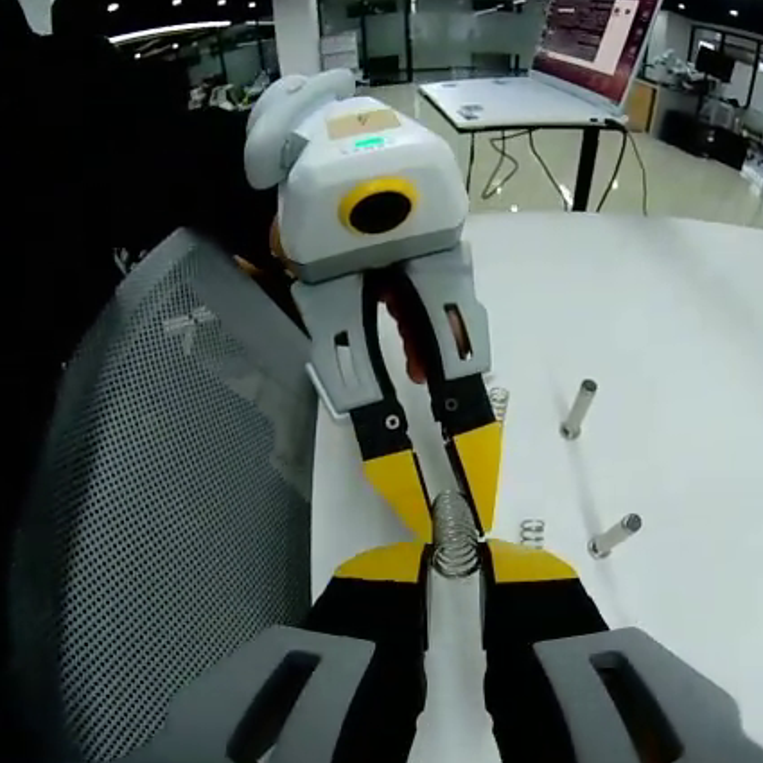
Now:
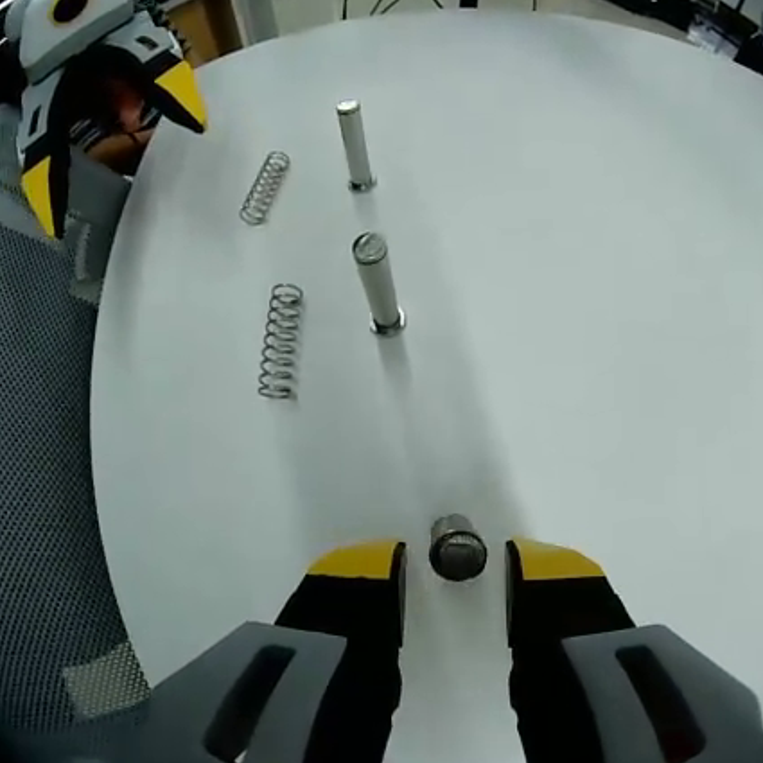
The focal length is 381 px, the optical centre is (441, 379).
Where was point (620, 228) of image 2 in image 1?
[731, 470]
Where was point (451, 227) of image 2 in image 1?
[632, 478]
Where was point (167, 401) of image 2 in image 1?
hidden
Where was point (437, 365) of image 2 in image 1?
[626, 580]
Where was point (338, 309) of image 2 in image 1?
[563, 540]
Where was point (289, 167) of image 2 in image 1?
[503, 401]
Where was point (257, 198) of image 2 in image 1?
hidden
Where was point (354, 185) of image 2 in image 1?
[563, 434]
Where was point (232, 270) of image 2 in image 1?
hidden
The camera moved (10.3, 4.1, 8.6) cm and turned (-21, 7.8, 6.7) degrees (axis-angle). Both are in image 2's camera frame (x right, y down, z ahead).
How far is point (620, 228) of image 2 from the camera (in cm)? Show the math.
Match in image 1: (731, 470)
Lens distortion: too large to triangulate
Depth ≈ 19.5 cm
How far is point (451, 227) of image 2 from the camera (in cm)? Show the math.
Match in image 1: (632, 478)
Lens distortion: too large to triangulate
Depth ≈ 18.9 cm
